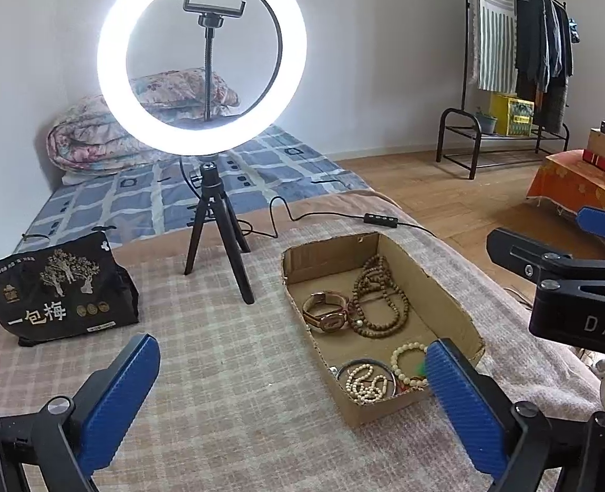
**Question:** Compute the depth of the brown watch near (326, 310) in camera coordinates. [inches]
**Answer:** About 17.1 inches from the camera.

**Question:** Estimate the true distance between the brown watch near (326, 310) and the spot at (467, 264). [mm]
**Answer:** They're about 281 millimetres apart.

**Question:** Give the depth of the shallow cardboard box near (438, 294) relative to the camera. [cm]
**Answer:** About 38.5 centimetres from the camera.

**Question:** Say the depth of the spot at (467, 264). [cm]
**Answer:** Maybe 52.4 centimetres.

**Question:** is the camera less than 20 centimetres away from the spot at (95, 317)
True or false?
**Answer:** false

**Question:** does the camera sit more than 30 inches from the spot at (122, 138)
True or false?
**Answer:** true

